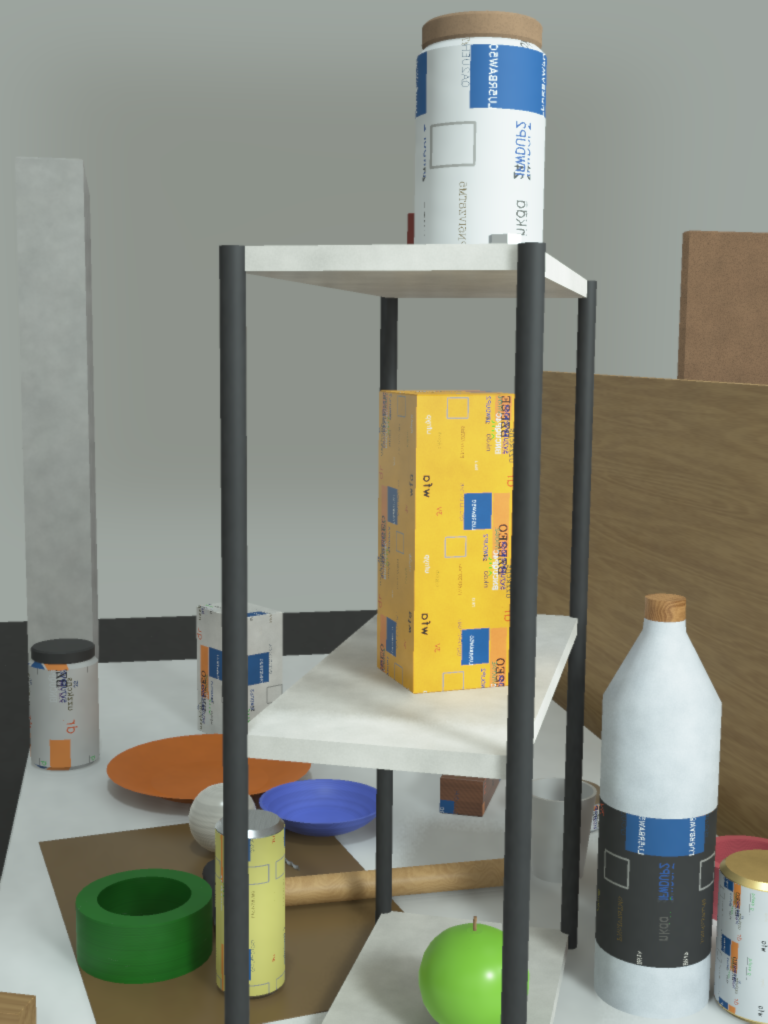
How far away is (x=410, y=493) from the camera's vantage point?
2.599ft

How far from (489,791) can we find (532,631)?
2.561ft

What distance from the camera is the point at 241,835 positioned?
0.717 metres

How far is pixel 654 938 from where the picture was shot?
95.2 centimetres

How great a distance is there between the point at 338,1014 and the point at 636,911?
0.760ft

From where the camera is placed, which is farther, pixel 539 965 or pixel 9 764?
pixel 9 764

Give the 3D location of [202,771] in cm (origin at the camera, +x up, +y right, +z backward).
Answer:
(-30.1, -21.1, -149.3)

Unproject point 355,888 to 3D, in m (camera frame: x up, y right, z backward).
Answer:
(-0.335, -0.025, -1.144)

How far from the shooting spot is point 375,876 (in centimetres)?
115.2

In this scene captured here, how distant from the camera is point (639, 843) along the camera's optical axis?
947 mm

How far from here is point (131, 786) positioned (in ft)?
4.605

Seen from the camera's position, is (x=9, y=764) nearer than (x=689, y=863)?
No

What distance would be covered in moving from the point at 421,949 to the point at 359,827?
0.271m

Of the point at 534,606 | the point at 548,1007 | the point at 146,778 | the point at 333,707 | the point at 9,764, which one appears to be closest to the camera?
the point at 534,606

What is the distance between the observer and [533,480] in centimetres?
65.5

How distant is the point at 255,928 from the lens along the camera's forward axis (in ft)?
3.177

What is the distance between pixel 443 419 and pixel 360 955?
0.478 metres

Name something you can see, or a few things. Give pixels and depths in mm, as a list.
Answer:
- cup [552,827]: 1188 mm
